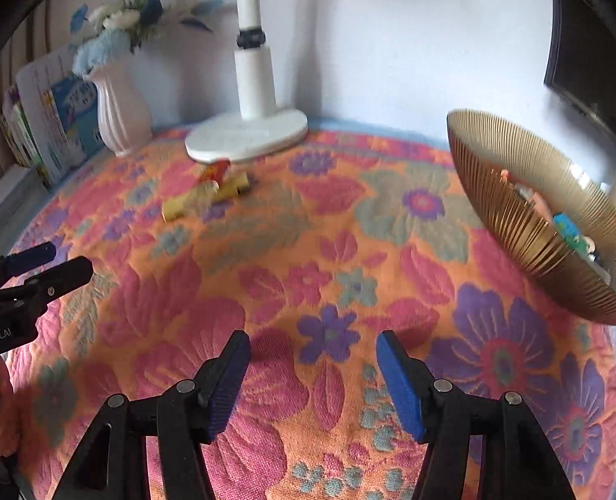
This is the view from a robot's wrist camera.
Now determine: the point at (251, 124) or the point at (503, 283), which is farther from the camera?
The point at (251, 124)

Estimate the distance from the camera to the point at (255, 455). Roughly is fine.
About 8 centimeters

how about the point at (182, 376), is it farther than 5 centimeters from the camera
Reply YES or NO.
YES

